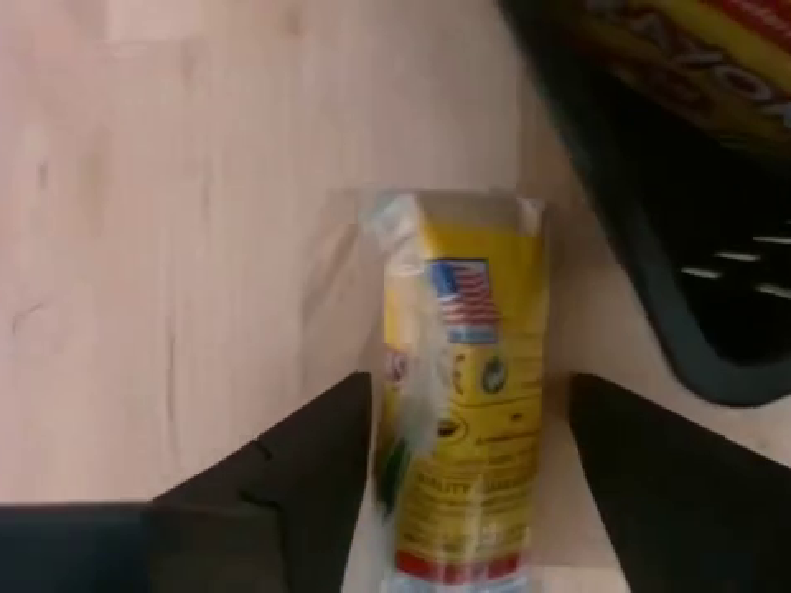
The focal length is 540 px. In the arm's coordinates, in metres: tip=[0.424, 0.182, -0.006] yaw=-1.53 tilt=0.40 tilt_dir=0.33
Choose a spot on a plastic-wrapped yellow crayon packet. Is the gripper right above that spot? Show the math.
Plastic-wrapped yellow crayon packet: pixel (458, 387)
Where the gripper would land: (484, 390)
Error right in the picture: about -0.004 m
Error up in the picture: about 0.003 m
Picture right, in the arm's axes = (cos(yaw), sin(yaw)) = (cos(-1.53), sin(-1.53)) = (0.041, -0.999)
Picture up, in the arm's axes = (-sin(yaw), cos(yaw)) = (0.999, 0.041)
Move = error right * picture right + error up * picture up = -0.004 * (0.041, -0.999) + 0.003 * (0.999, 0.041) = (0.003, 0.004) m
Goal = tip + move = (0.424, 0.182) + (0.003, 0.004) = (0.427, 0.186) m
Length of the move = sqrt(0.003^2 + 0.004^2) = 0.005 m
Lined up (within 0.02 m)? 0.005 < 0.02, so yes
